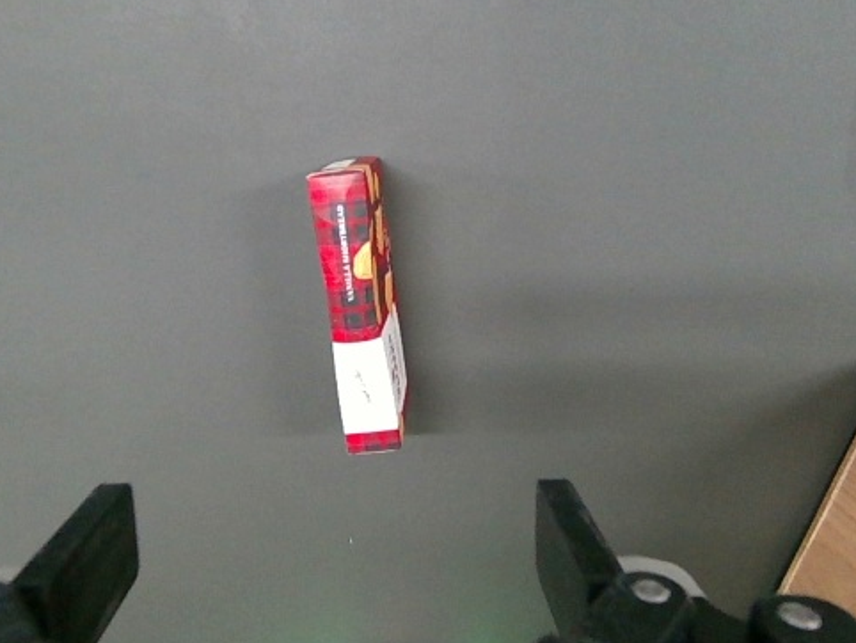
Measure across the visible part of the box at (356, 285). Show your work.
Real span ≈ 20.9 cm
Edges: (342, 163), (377, 450)
Apparent span = √((377 - 342)² + (450 - 163)²) = 289 px
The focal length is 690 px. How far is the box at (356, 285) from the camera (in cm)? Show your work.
Depth = focal length · real span / apparent span = 690 · 20.9 / 289 = 49.9 cm
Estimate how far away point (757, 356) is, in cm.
57.8
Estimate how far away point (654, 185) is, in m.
0.554
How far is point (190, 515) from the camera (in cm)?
65.2
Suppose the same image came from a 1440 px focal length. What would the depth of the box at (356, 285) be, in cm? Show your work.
Depth = focal length · real span / apparent span = 1440 · 20.9 / 289 = 104.1 cm
